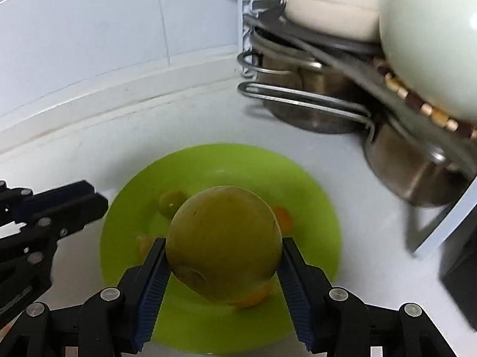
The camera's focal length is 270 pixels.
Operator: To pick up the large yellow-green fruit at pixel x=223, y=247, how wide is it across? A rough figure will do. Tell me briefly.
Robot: About 2 in across.
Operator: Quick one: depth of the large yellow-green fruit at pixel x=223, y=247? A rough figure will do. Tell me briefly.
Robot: Somewhere near 4 in.
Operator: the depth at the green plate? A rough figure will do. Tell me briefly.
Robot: About 7 in from the camera.
